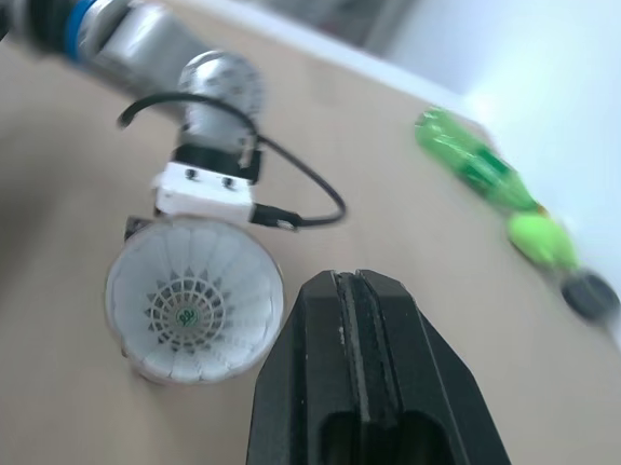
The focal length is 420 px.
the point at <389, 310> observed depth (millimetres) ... 74
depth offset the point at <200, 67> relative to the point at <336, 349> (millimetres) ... 197
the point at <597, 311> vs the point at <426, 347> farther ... point at <597, 311>
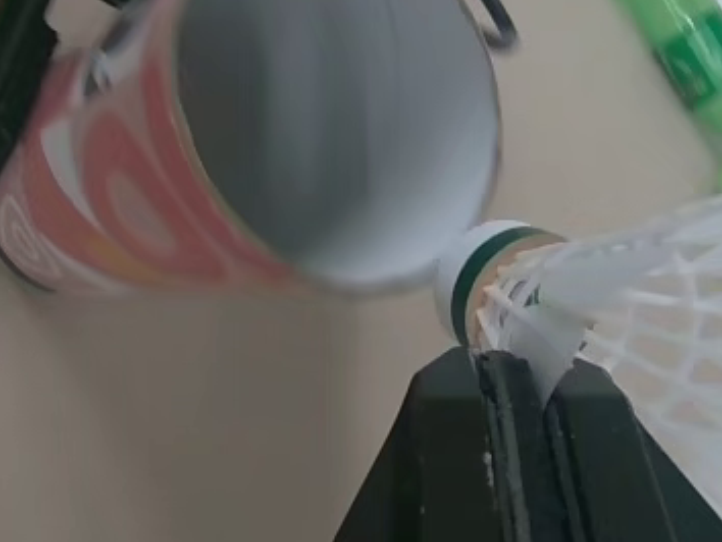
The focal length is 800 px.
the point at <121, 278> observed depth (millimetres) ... 183
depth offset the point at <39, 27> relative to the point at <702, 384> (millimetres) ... 95
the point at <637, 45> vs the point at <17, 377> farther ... point at <637, 45>
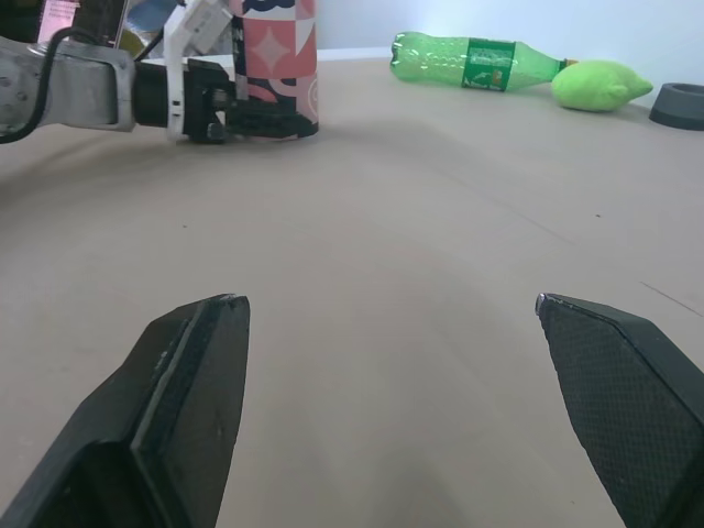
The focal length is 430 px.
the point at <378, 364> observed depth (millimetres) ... 167
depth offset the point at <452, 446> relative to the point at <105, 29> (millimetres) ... -269
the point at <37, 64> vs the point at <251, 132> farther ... point at <251, 132>
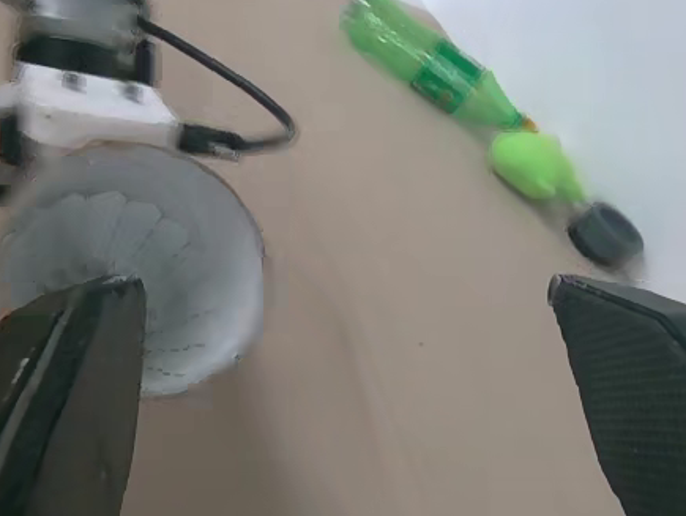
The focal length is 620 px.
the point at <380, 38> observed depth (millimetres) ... 651
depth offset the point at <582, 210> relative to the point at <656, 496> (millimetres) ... 604
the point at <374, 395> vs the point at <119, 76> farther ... point at <374, 395>
